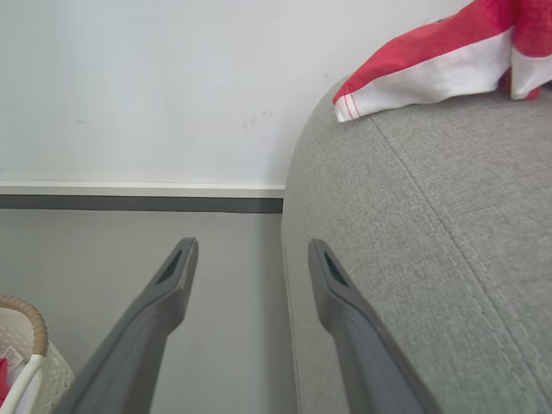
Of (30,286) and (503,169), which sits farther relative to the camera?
(30,286)

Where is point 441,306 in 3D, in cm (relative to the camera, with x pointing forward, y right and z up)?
(11.4, 6.7, -4.0)

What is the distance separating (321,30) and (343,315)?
1.355 ft

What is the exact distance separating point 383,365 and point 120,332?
0.062 metres

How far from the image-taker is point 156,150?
485 mm

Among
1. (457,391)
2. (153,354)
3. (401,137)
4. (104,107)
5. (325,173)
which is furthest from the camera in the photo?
(104,107)

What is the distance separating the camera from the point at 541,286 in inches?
3.97

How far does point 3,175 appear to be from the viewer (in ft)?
1.592

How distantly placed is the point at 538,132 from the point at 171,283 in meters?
0.202

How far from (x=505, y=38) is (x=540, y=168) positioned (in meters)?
0.079

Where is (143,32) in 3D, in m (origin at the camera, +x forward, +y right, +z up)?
(0.371, -0.176, 0.232)

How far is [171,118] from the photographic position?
0.451m

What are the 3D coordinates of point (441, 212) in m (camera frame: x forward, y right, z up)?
(0.138, 0.079, -0.003)

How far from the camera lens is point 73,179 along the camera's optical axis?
0.506m

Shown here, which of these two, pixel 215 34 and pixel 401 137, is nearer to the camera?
pixel 401 137

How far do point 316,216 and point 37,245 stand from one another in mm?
512

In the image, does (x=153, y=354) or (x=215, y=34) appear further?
(x=215, y=34)

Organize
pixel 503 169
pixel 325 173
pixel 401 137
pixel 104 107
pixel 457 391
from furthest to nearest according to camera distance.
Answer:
pixel 104 107, pixel 325 173, pixel 401 137, pixel 503 169, pixel 457 391

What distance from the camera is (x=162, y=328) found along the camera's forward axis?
0.076 m

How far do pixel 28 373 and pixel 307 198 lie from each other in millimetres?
281

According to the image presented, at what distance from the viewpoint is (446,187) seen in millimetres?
146

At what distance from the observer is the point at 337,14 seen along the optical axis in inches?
14.91

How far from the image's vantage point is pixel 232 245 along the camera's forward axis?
0.518 m
